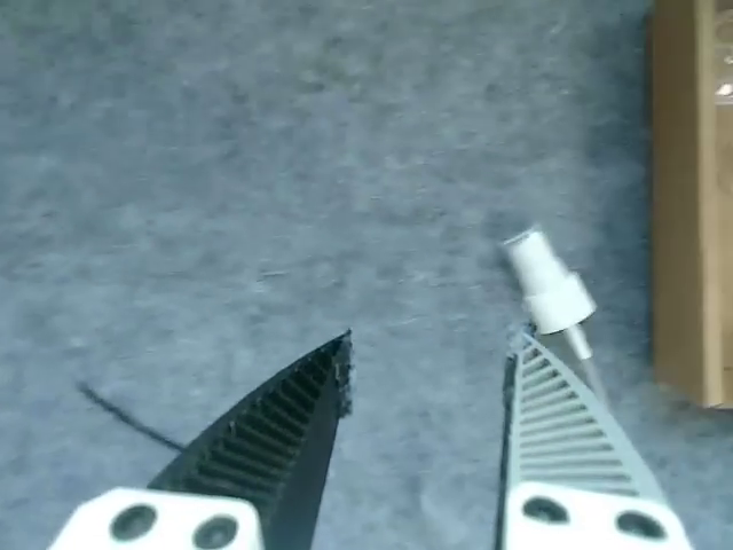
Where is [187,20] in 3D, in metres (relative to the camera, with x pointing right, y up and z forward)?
(-0.076, 0.108, 0.220)

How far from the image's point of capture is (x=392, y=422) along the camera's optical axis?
0.229 meters

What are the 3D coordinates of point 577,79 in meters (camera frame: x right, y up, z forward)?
(0.084, 0.077, 0.207)

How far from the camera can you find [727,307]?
21.0 cm

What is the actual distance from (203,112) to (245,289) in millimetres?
78

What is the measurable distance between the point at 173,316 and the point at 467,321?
0.132 meters

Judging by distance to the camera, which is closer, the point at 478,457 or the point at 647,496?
the point at 647,496

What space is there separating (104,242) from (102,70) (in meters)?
0.075

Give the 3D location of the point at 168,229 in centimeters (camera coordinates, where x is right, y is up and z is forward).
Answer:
(-8.8, 2.0, 23.1)

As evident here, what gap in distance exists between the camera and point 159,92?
0.737 feet

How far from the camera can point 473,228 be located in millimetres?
217

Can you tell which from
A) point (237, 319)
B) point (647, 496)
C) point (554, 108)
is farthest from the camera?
point (237, 319)

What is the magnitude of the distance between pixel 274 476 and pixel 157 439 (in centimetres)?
17.9

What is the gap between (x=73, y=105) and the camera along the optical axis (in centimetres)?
22.9

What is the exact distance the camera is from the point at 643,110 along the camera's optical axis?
8.08 inches

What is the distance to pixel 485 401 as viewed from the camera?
22.4 cm

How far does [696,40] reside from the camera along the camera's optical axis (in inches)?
6.57

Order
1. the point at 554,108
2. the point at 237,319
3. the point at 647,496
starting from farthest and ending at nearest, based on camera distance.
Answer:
the point at 237,319 > the point at 554,108 > the point at 647,496

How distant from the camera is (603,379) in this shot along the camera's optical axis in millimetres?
218

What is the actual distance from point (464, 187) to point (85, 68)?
173 millimetres

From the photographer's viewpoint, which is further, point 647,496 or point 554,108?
point 554,108

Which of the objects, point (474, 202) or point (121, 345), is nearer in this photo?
point (474, 202)

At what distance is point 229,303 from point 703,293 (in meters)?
0.184
